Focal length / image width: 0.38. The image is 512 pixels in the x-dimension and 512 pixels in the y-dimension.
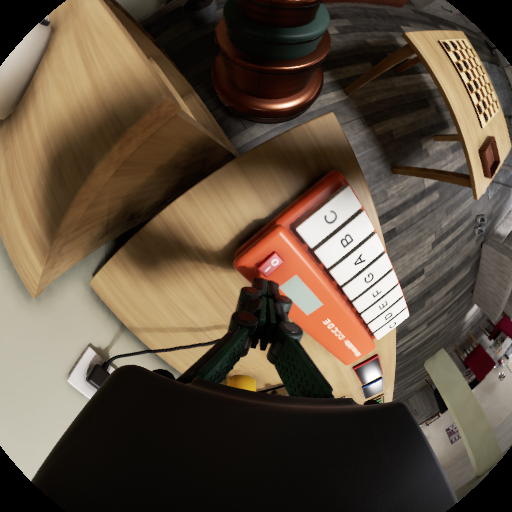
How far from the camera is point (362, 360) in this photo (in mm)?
361

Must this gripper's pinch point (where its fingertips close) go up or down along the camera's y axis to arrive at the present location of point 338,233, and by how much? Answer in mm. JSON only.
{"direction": "up", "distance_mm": 62}

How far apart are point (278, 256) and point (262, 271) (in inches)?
0.88

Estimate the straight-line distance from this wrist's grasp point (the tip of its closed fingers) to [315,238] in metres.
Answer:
0.086

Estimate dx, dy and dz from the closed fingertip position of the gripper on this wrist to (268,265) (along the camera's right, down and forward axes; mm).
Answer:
(6, -28, 28)

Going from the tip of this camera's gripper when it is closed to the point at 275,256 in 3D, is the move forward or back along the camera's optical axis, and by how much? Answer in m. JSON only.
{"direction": "forward", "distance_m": 0.026}

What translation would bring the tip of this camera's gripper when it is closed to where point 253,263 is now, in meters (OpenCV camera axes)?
(-0.009, -0.030, 0.035)

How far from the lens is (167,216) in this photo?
0.735 feet

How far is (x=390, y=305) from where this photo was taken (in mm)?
241

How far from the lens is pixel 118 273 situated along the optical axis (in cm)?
26.0

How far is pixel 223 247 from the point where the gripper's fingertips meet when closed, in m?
0.102

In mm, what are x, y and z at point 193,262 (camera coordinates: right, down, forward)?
(-85, 9, 251)

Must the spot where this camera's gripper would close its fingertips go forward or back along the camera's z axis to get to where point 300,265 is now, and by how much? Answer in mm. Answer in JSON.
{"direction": "forward", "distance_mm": 36}

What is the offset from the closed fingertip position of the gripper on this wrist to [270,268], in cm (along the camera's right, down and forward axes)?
(0.9, -2.5, 2.9)

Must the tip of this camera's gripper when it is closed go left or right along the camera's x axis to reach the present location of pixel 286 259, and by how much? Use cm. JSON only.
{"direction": "right", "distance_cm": 2.6}

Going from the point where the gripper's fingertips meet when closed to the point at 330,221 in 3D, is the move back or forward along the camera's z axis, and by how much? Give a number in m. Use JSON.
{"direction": "forward", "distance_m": 0.023}

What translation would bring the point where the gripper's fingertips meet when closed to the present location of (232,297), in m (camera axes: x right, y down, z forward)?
(-0.041, 0.023, 0.109)

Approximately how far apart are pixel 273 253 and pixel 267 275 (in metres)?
0.024

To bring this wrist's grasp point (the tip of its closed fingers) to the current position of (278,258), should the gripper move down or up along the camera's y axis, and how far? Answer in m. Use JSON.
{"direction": "up", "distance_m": 0.035}

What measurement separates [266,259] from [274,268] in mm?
13
